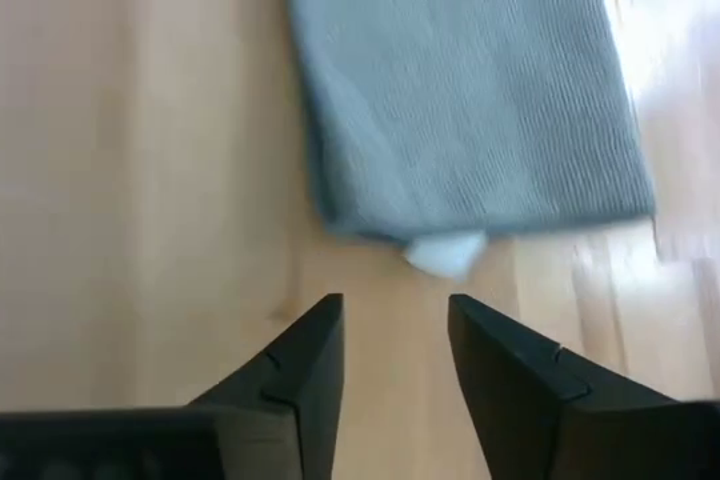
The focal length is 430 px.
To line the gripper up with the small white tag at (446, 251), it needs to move 1.8 centimetres right.
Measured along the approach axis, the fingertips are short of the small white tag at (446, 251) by 5.0 centimetres.
